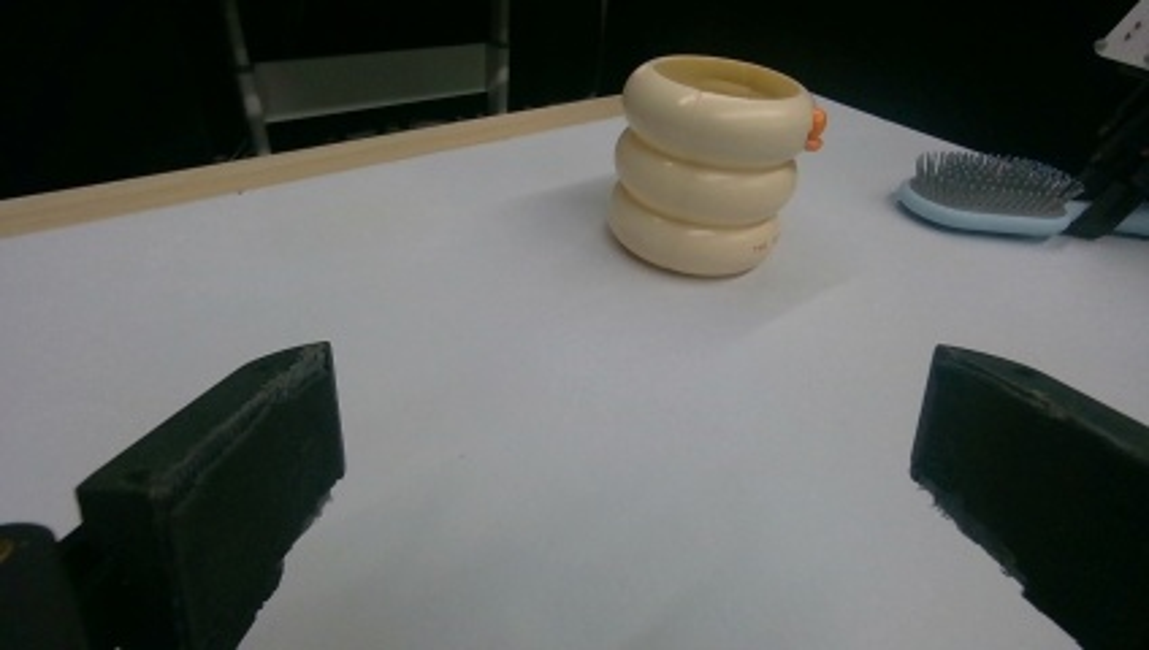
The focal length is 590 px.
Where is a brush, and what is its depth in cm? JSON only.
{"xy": [982, 193], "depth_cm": 42.1}
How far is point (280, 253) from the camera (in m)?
0.315
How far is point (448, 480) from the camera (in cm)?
21.4
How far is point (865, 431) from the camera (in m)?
0.255
